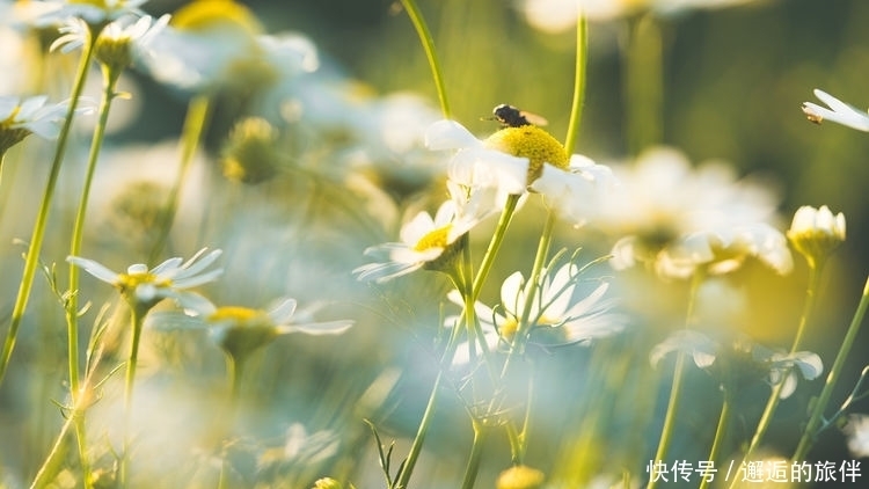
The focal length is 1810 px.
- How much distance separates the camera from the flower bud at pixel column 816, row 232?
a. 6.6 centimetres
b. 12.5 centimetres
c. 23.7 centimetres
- c
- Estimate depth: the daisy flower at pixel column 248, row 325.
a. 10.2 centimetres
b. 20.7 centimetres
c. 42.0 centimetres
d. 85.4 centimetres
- b
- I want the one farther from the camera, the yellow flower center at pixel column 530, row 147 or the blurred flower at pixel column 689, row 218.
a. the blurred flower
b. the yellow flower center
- a
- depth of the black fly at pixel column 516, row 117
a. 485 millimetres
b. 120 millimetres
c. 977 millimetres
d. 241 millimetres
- d
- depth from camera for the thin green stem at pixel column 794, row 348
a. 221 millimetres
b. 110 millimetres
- a
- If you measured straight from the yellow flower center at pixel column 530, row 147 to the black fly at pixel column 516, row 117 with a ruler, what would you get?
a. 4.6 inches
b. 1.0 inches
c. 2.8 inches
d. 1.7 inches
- b
